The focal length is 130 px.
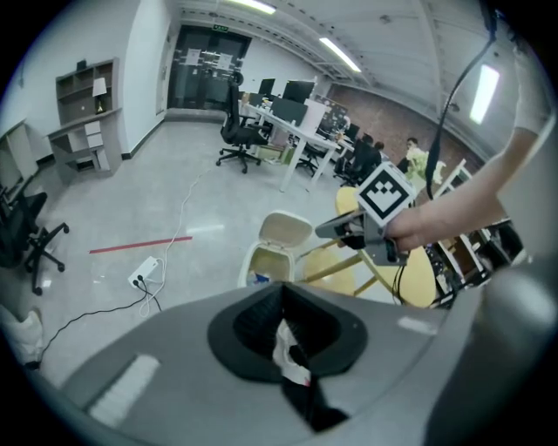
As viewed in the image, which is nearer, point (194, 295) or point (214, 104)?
point (194, 295)

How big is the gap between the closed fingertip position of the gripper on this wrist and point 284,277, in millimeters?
557

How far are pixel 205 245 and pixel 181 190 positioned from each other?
680mm

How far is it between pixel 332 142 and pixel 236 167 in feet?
4.289

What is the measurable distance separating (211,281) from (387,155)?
4.304 metres

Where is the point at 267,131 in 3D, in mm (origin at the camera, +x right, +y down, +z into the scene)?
(-262, -1719, 2377)

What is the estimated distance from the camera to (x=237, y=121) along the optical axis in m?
1.270

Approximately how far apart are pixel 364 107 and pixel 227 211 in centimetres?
473.9

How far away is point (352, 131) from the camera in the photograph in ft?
9.812

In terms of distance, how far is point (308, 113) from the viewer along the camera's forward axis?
112.0cm

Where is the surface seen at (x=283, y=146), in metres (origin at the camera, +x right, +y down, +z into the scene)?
(0.064, -1.248, 2.171)

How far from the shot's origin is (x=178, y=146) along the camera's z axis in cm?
161.8

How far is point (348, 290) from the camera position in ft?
2.257

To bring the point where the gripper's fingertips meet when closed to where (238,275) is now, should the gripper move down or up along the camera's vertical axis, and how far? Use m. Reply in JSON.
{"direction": "down", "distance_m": 0.345}

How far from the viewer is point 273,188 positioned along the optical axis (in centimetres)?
166.7

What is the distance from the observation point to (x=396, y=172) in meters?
0.147

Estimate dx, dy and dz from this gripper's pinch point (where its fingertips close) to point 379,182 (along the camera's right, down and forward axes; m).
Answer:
(0.132, -0.102, 0.045)

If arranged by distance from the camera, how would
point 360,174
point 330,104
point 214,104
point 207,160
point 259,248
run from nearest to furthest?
1. point 259,248
2. point 330,104
3. point 207,160
4. point 360,174
5. point 214,104

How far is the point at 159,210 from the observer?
0.880 m

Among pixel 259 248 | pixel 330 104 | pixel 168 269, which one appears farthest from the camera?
pixel 330 104

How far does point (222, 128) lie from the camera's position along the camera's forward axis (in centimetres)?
141.0

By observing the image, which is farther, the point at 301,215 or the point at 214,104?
the point at 214,104

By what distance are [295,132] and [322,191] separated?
114.5cm

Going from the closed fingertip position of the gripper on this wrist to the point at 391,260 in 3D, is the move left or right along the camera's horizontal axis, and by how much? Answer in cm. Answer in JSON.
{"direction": "right", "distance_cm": 18.5}

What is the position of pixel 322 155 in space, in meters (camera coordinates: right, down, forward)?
(0.765, -1.120, 2.205)

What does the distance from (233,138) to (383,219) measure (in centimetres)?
169.6

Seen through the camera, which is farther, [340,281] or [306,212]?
[306,212]
